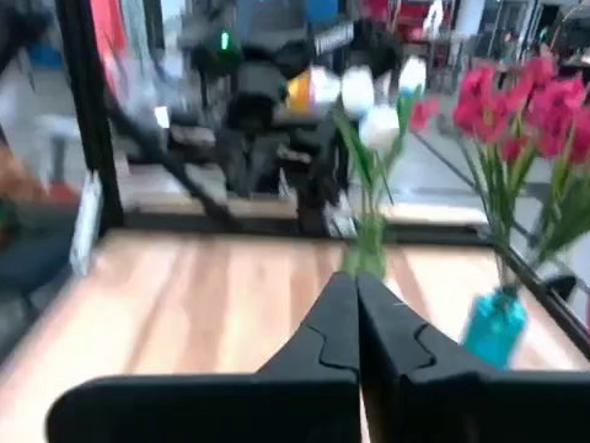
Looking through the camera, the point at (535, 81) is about 35 centimeters away.
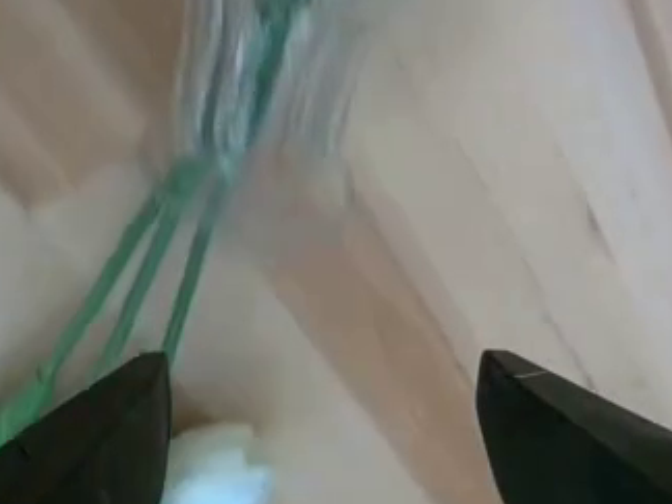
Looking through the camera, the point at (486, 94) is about 17 centimeters away.
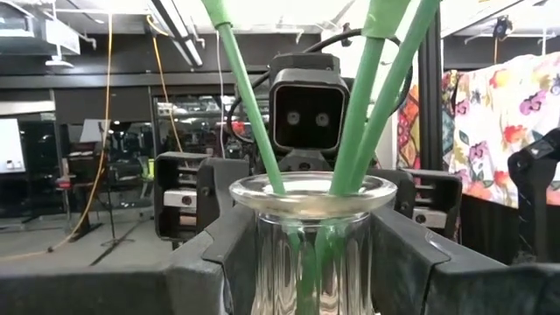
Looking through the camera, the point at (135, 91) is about 452 centimeters away.
